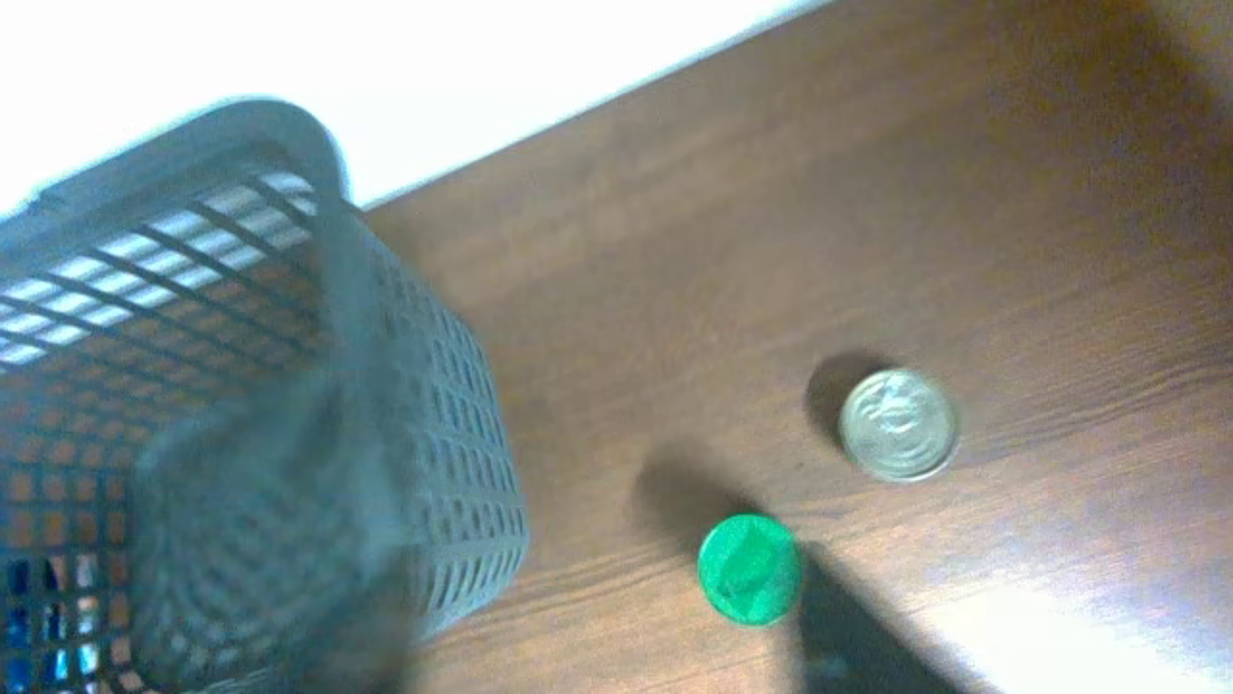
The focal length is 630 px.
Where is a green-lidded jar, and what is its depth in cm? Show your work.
Position in the image: (746, 556)
Edge pixels: (749, 515), (749, 625)
Span in pixels = 625 - 515 = 110 px
True span: about 6.5 cm
Depth = focal length * true span / span in pixels = 630 * 6.5 / 110 = 37.2 cm
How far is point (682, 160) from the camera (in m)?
0.558
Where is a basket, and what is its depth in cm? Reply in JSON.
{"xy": [262, 494], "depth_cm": 54.3}
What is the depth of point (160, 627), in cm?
52.5
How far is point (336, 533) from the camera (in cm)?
51.9
